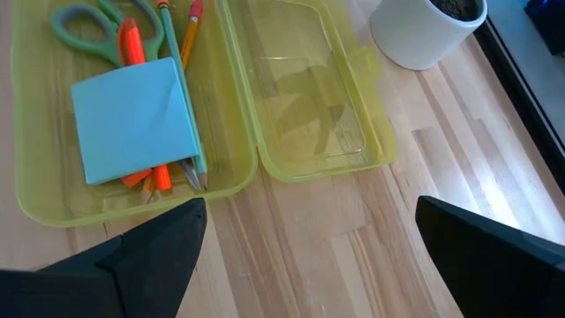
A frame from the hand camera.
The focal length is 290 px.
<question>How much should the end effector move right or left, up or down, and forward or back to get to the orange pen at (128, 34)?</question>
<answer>The orange pen at (128, 34) is 13.4 centimetres to the left, 6.9 centimetres up and 14.5 centimetres forward.</answer>
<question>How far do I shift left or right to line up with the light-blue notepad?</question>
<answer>11.4 centimetres to the left, approximately.</answer>
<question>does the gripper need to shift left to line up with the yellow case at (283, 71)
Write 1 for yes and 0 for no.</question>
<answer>1</answer>
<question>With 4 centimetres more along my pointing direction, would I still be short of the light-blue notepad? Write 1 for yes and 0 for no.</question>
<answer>1</answer>
